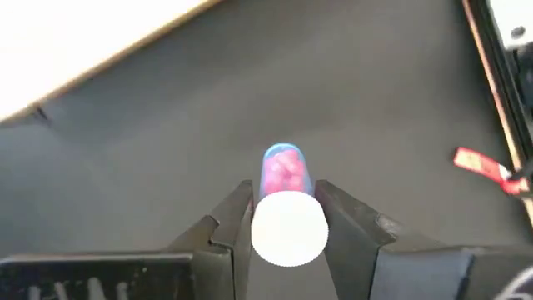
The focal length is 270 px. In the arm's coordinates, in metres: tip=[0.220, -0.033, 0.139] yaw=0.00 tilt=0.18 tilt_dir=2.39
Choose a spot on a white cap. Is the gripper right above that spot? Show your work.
White cap: at (289, 223)
Going straight down, the gripper lands at: (291, 194)
Offset right in the picture ~ 0.000 m
Offset up in the picture ~ 0.002 m
Picture right, in the arm's axes = (cos(yaw), sin(yaw)) = (cos(0.00), sin(0.00)) = (1.000, 0.000)
Picture up, in the arm's axes = (-sin(yaw), cos(yaw)) = (0.000, 1.000)
Move = offset right * picture right + offset up * picture up = 0.000 * (1.000, 0.000) + 0.002 * (0.000, 1.000) = (0.000, 0.002) m
New position = tip + move = (0.220, -0.033) + (0.000, 0.002) = (0.220, -0.031) m
Distance to move = sqrt(0.000**2 + 0.002**2) = 0.002 m
Lined up (within 0.02 m)? 0.002 < 0.02, so yes
